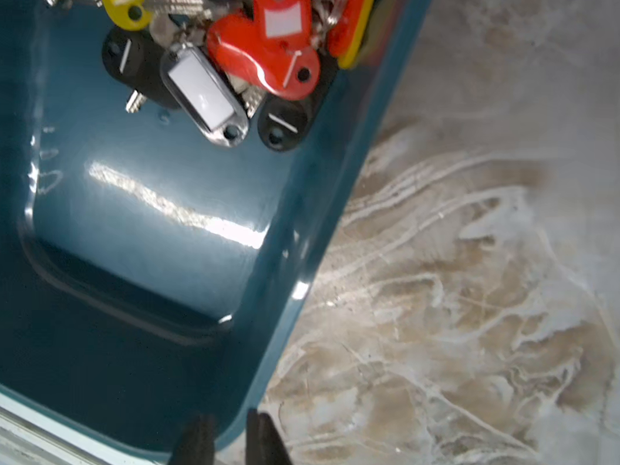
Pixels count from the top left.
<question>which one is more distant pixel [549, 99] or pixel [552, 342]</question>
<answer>My answer is pixel [552, 342].</answer>
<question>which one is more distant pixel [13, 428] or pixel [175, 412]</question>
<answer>My answer is pixel [13, 428].</answer>
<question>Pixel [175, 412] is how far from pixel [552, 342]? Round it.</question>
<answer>About 7 inches apart.</answer>
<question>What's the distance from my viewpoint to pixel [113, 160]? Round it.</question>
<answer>7 inches.</answer>
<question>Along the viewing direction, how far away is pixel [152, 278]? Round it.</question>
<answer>8 inches or so.</answer>
